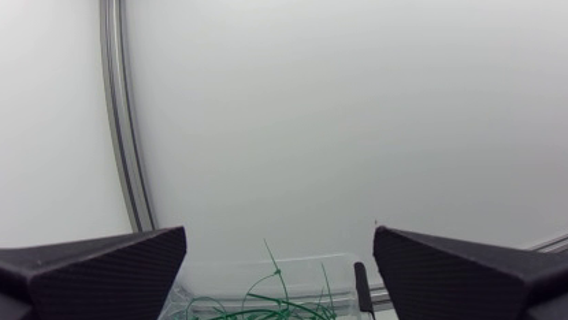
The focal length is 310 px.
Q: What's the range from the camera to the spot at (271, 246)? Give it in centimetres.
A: about 56.7 cm
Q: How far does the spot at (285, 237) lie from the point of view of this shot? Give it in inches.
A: about 22.0 in
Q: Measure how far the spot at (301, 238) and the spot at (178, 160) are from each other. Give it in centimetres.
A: about 27.1 cm
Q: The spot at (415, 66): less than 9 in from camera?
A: no
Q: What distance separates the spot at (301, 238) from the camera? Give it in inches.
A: about 21.9 in
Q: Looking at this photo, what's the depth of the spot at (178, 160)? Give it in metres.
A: about 0.561 m
